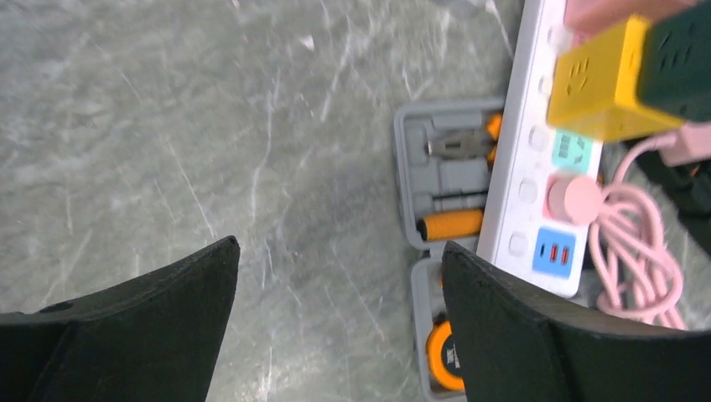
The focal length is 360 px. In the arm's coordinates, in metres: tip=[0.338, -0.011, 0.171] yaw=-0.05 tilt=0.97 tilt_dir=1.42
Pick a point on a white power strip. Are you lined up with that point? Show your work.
White power strip: pixel (531, 244)
Where the gripper would land if it went straight down: (321, 237)
Error right in the picture ≈ 0.157 m
Error up in the picture ≈ -0.004 m
Picture right, in the arm's axes = (cos(yaw), sin(yaw)) = (cos(-0.05), sin(-0.05)) = (0.999, -0.050)
Picture up, in the arm's axes = (-sin(yaw), cos(yaw)) = (0.050, 0.999)
Move = error right * picture right + error up * picture up = 0.157 * (0.999, -0.050) + (-0.004) * (0.050, 0.999) = (0.157, -0.012) m
Target = tip + move = (0.338, -0.011) + (0.157, -0.012) = (0.495, -0.023) m
Distance to move = sqrt(0.157^2 + (-0.012)^2) = 0.157 m
Lined up (within 0.02 m)? 0.157 >= 0.02, so no
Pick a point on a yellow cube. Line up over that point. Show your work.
Yellow cube: pixel (596, 109)
Where the gripper would land if it went straight down: (321, 237)
Error right in the picture ≈ 0.175 m
Error up in the picture ≈ 0.087 m
Picture right, in the arm's axes = (cos(yaw), sin(yaw)) = (cos(-0.05), sin(-0.05)) = (0.999, -0.050)
Picture up, in the arm's axes = (-sin(yaw), cos(yaw)) = (0.050, 0.999)
Move = error right * picture right + error up * picture up = 0.175 * (0.999, -0.050) + 0.087 * (0.050, 0.999) = (0.179, 0.078) m
Target = tip + move = (0.338, -0.011) + (0.179, 0.078) = (0.517, 0.067) m
Distance to move = sqrt(0.179^2 + 0.078^2) = 0.195 m
Lined up before the move (within 0.02 m)? 0.195 >= 0.02, so no
